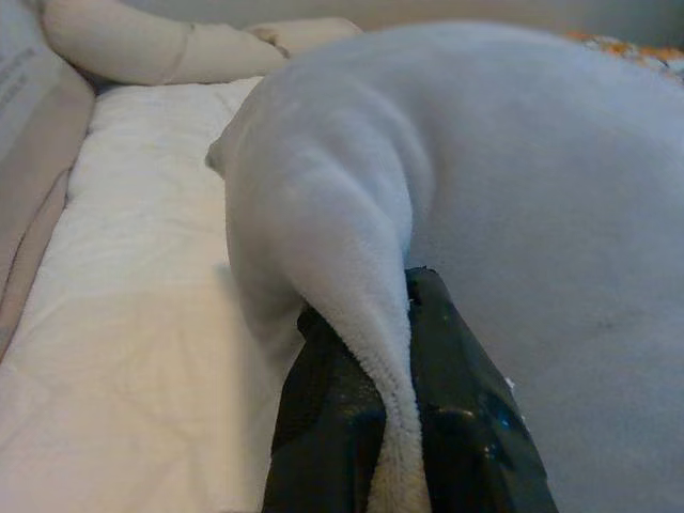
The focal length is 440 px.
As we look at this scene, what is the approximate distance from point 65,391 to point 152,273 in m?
0.144

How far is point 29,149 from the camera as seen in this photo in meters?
0.583

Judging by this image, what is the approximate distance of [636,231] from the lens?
0.327 feet

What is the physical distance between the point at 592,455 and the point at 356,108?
0.295ft

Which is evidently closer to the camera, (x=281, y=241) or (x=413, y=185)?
(x=281, y=241)

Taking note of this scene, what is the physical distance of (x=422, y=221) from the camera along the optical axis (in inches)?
3.96

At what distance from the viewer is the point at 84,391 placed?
33.0 centimetres

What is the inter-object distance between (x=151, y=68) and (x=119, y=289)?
678 mm

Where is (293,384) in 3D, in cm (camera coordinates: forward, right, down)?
(6.3, -0.7, 1.8)

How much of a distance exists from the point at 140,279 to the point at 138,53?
26.51 inches

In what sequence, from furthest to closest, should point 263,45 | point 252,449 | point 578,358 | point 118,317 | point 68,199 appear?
point 263,45
point 68,199
point 118,317
point 252,449
point 578,358

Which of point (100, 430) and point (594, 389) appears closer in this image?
point (594, 389)

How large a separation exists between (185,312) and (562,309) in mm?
362

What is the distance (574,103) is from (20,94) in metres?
0.754

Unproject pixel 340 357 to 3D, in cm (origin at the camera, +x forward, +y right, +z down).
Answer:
(6.3, -0.1, 1.4)

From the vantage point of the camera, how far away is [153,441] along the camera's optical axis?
30.0cm

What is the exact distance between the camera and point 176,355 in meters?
0.358

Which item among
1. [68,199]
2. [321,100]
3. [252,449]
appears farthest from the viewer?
[68,199]

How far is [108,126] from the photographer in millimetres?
773

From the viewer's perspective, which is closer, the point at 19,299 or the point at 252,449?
the point at 252,449

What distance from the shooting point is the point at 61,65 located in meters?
0.822

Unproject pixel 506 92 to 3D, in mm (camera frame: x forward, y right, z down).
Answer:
(117, 44, -46)

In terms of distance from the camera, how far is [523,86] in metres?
0.119
